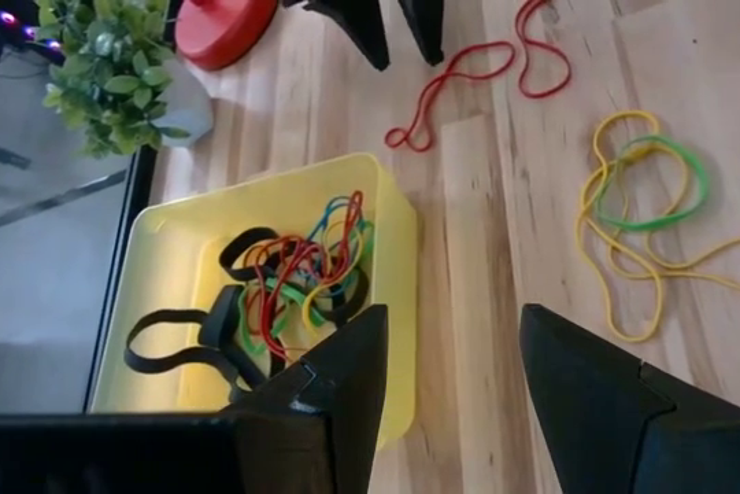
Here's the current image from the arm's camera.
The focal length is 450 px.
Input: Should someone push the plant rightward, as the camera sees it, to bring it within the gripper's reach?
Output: Yes
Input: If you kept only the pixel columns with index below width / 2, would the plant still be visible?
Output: Yes
